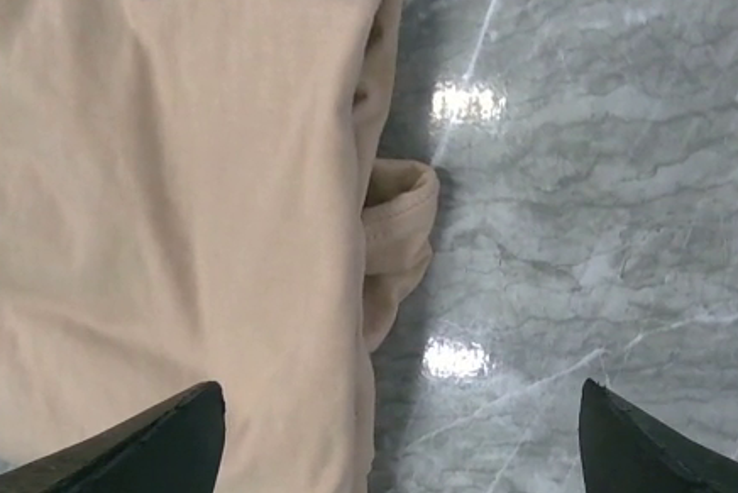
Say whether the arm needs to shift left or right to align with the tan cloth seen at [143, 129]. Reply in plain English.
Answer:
Should be left.
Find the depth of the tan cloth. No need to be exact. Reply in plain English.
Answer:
I'd estimate 250 mm.
